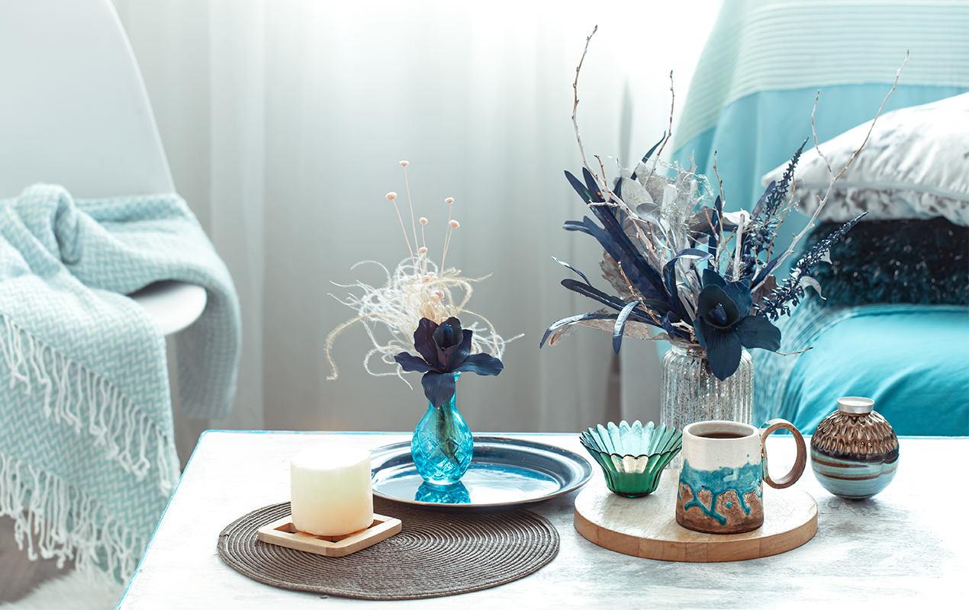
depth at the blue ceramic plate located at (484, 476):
1.6 m
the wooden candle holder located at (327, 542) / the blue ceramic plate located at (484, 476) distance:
0.3 m
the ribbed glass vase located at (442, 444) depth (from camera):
1.5 m
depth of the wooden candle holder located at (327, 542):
1.3 m
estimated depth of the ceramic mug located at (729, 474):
1.3 m
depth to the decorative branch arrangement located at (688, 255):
1.3 m
